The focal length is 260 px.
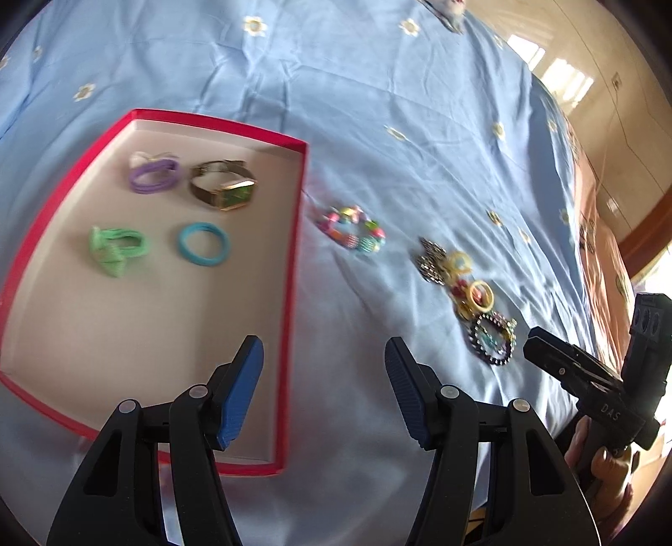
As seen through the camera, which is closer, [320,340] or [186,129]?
[320,340]

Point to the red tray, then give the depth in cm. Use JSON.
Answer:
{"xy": [290, 261], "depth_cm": 17.7}

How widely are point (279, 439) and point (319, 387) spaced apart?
48 mm

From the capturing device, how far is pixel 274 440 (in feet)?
0.408

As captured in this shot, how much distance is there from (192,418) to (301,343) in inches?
4.43

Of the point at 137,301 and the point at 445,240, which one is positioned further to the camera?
the point at 445,240

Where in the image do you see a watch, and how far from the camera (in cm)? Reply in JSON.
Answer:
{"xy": [225, 189], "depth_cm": 18.4}

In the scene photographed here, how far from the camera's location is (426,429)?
2.52 inches

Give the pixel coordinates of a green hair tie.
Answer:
(118, 250)

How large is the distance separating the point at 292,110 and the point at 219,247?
0.262 m

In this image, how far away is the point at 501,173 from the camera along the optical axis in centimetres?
48.9

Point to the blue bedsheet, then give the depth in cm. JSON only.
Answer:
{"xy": [378, 105], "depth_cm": 40.0}

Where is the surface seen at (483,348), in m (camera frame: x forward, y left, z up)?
(0.215, -0.158, -0.071)

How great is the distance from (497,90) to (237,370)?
75.7 cm

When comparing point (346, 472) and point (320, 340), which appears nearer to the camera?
point (346, 472)

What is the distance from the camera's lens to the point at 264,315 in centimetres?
16.9

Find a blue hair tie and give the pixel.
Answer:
(203, 244)

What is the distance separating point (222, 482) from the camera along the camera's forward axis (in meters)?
0.106

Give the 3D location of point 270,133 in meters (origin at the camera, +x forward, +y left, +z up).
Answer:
(0.237, 0.055, 0.150)

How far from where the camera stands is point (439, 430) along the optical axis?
6.2 centimetres

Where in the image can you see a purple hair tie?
(153, 174)

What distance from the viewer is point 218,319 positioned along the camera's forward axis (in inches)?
6.17

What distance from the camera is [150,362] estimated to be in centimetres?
12.6
